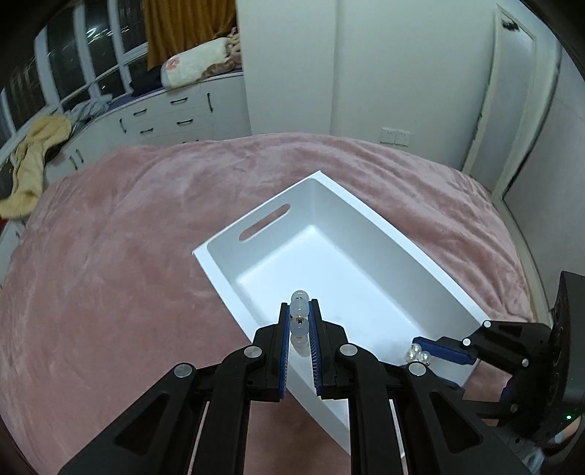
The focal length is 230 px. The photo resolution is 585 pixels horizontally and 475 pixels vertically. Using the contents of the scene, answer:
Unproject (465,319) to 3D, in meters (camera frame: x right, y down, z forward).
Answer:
(0.176, 0.071, 0.174)

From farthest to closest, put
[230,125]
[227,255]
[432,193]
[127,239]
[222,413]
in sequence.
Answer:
[230,125] → [432,193] → [127,239] → [227,255] → [222,413]

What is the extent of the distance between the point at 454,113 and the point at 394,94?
0.37 m

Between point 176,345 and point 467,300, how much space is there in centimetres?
34.8

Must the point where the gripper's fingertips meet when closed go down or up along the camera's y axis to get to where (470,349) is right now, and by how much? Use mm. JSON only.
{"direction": "down", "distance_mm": 44}

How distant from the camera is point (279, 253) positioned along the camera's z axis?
12.95 inches

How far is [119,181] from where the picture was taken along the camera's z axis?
419 mm

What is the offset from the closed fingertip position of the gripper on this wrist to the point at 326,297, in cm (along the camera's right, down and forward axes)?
(4.2, 2.6, 15.9)

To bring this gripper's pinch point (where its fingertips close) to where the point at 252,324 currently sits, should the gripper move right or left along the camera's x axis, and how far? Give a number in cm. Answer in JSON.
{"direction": "left", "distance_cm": 3.6}

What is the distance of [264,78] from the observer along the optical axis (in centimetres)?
72.5

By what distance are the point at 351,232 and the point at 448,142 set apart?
1.22m

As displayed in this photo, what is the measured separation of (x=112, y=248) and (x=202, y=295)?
0.22 meters

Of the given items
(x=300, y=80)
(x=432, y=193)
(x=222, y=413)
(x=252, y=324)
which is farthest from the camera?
(x=300, y=80)

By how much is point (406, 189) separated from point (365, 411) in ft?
1.35

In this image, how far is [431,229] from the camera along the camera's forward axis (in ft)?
1.04

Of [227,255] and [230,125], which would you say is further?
[230,125]

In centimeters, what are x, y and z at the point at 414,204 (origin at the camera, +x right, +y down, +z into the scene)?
(21.1, -8.4, 34.9)

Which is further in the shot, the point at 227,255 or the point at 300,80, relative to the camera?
the point at 300,80

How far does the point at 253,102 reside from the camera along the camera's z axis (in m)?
0.83

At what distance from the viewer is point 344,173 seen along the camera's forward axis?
1.292 ft

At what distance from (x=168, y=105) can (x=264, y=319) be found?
1.52 meters

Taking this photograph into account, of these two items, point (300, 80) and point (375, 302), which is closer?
point (375, 302)

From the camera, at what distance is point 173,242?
1.103ft

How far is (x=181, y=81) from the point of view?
90.6 centimetres

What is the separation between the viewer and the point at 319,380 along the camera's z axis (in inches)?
2.72

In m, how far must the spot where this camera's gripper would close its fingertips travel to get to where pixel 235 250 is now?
0.16

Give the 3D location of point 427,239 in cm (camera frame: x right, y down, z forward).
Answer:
(21.3, -1.9, 31.4)
